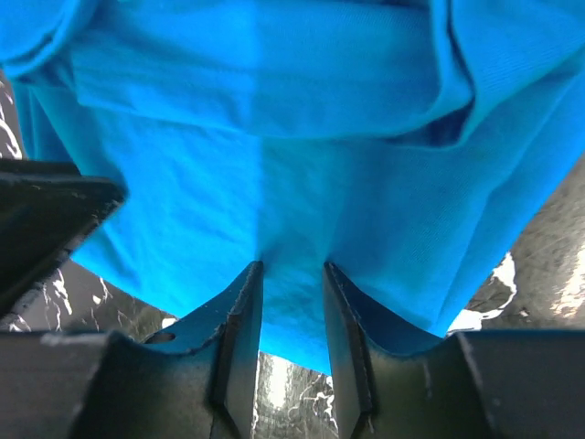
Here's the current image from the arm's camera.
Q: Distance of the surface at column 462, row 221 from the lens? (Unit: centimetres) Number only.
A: 11.2
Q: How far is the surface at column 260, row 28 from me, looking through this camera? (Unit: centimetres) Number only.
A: 10.3
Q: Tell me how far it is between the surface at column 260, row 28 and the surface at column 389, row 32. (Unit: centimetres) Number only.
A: 3.7
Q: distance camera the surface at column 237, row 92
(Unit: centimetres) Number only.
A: 11.4
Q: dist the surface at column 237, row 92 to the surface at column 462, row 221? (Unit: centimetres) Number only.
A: 8.2
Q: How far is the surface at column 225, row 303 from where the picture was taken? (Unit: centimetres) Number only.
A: 9.9
